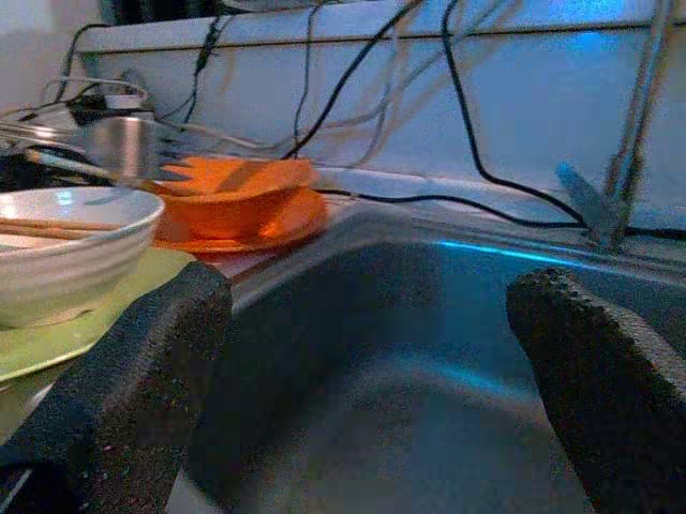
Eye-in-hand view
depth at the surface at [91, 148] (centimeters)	36.5
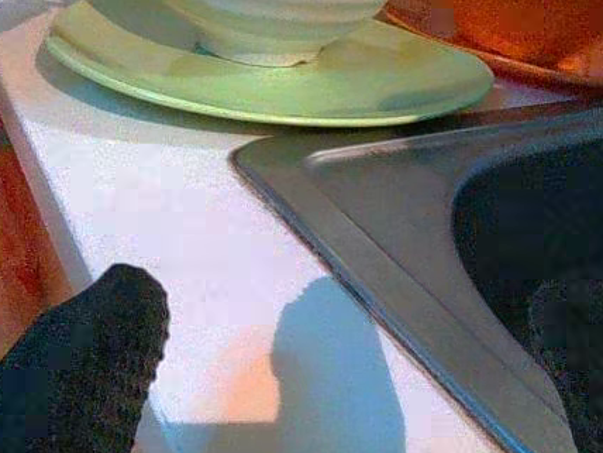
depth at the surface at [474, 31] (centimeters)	38.1
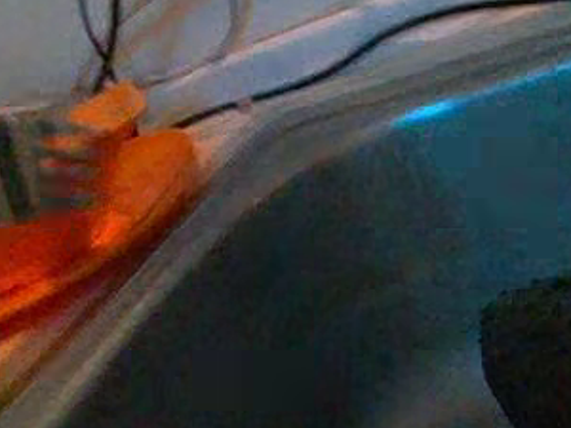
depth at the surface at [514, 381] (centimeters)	9.8
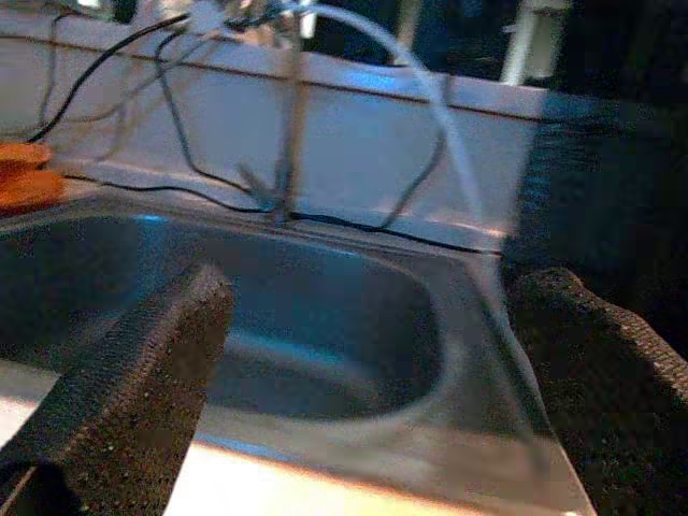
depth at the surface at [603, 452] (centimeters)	7.2
